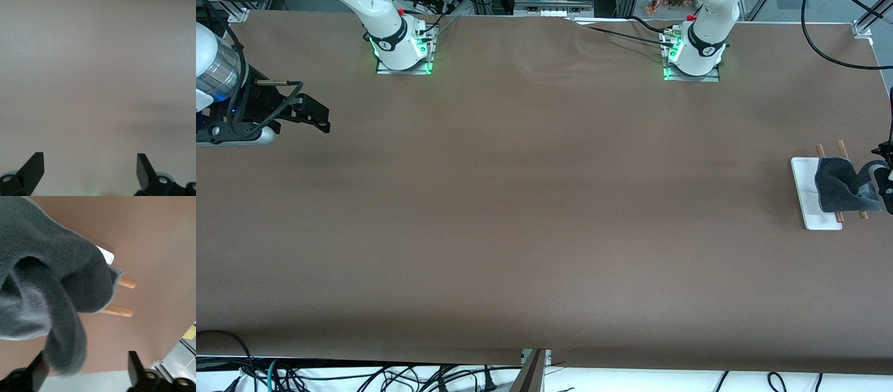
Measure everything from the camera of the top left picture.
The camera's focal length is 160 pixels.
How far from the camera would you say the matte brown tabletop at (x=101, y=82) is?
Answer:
57.7 cm
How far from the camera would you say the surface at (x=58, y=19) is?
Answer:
54.0 cm
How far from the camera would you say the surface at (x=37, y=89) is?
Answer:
59.1 cm
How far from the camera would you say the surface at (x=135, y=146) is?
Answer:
62.1 cm
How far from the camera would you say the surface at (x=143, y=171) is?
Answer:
12.2 cm
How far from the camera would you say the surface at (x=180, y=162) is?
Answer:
62.2 cm
